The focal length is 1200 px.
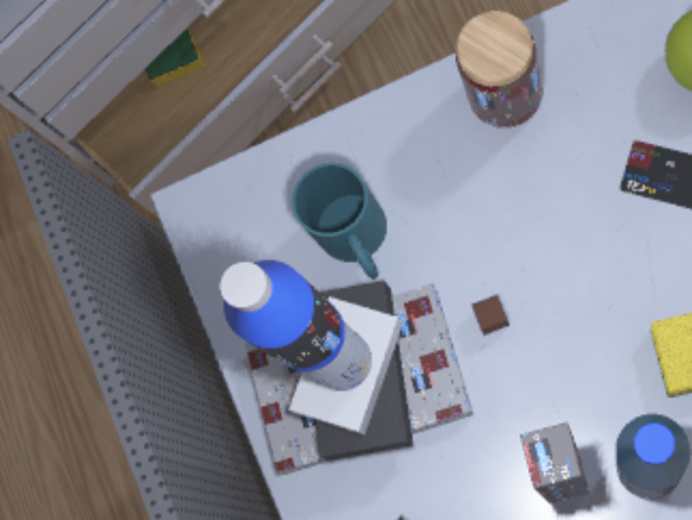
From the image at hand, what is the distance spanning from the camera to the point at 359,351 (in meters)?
1.013

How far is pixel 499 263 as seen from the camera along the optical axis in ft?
3.769

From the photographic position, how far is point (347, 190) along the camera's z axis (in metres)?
1.181

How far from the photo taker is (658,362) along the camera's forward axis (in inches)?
42.72

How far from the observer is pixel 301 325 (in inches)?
32.77

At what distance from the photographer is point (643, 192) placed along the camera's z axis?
3.720 feet

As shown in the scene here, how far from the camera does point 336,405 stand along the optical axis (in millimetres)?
1062

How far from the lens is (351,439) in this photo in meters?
1.077

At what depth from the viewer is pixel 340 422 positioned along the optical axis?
1057mm
